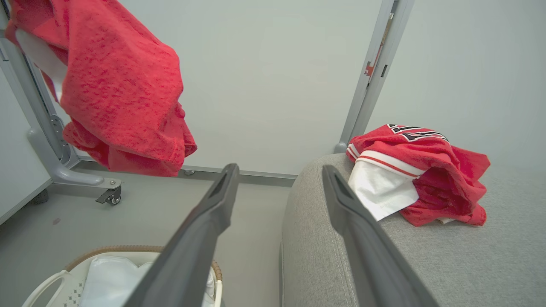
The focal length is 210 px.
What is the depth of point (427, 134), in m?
0.284
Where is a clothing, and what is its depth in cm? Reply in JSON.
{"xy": [408, 150], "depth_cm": 26.0}
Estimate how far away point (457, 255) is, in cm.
23.5
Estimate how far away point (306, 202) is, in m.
0.375
